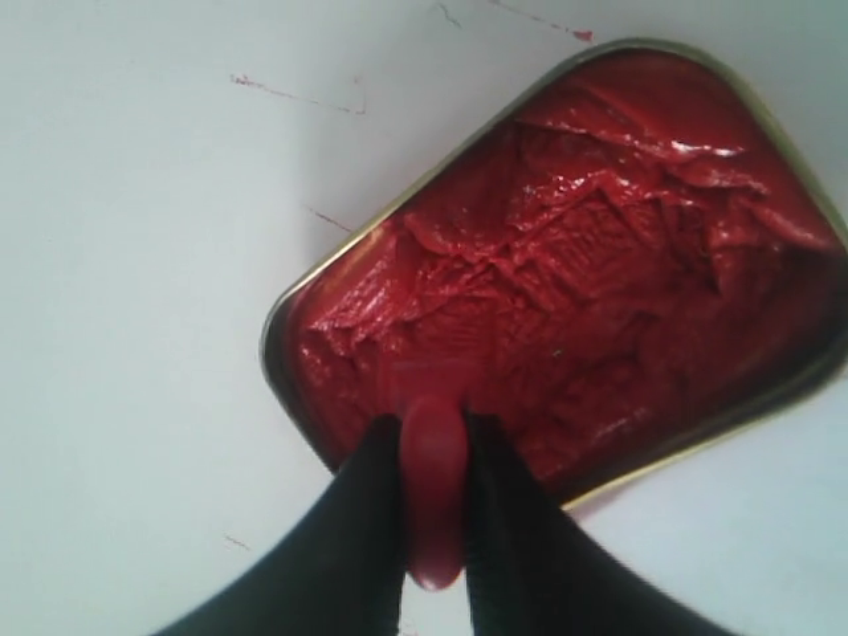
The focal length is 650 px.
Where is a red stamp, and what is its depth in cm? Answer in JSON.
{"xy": [433, 509], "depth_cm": 10.3}
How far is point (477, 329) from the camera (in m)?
0.167
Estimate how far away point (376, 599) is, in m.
0.072
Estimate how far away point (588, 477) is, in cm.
15.7
